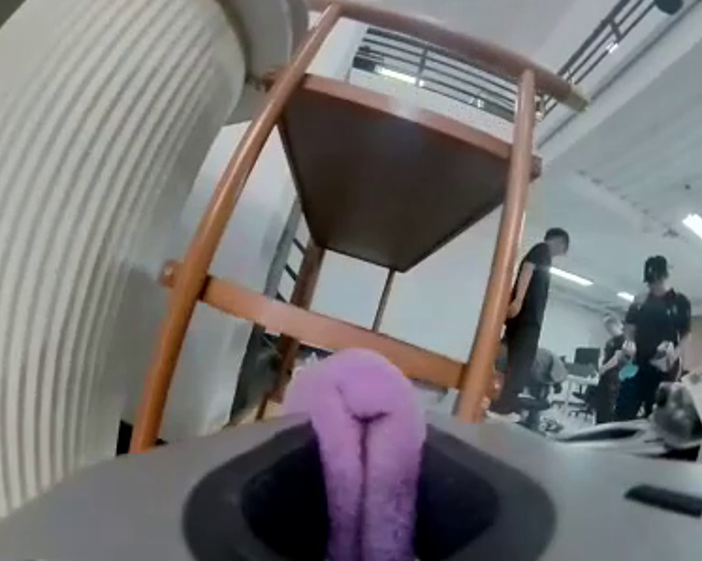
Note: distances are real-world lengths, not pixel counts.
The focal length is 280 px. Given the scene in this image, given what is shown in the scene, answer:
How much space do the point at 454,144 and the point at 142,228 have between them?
0.949 feet

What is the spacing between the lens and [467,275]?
324.2 centimetres

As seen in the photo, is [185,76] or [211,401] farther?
[211,401]

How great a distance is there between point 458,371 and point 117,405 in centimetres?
32.6

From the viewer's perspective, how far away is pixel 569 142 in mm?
1842

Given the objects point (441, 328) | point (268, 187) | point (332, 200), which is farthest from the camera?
point (441, 328)

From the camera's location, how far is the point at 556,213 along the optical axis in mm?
3027

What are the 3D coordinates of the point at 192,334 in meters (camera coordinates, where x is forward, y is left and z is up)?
(0.519, 0.314, -0.108)

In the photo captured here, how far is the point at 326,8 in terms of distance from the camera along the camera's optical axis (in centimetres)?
22.6

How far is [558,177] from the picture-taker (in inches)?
90.67

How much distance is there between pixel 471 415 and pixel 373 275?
2.99 metres

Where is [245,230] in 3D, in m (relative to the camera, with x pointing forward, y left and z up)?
(0.557, 0.217, 0.102)

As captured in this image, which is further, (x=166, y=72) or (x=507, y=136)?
(x=507, y=136)

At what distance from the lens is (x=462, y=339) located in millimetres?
3139

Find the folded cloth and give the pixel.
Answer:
(367, 497)

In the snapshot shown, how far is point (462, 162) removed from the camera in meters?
0.26

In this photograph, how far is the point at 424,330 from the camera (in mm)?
3120

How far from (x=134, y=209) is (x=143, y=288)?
0.10m
